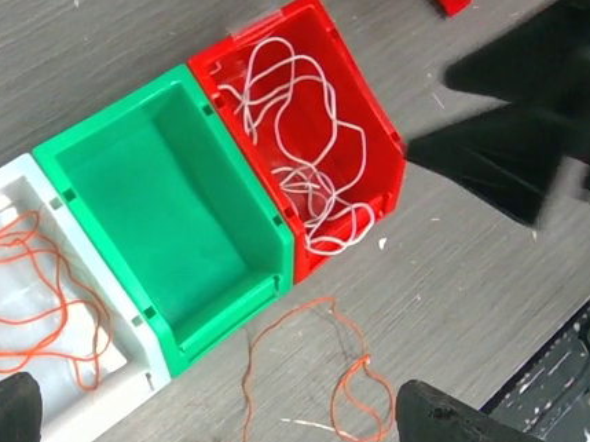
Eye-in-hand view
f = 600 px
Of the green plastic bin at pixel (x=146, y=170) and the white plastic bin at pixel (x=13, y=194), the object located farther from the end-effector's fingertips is the green plastic bin.
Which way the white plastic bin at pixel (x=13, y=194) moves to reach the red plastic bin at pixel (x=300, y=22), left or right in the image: right.
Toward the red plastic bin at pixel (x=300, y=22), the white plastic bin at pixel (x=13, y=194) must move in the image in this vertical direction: up.
